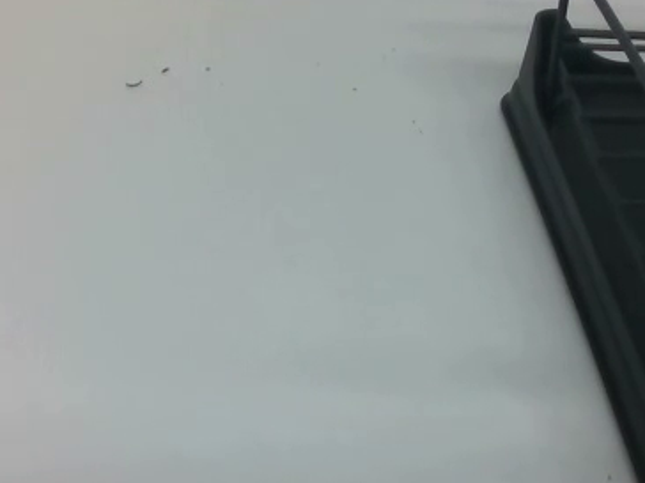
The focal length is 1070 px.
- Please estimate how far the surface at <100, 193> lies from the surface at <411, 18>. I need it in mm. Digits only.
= 217
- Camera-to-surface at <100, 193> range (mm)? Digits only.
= 415
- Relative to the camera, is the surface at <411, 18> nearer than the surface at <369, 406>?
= no
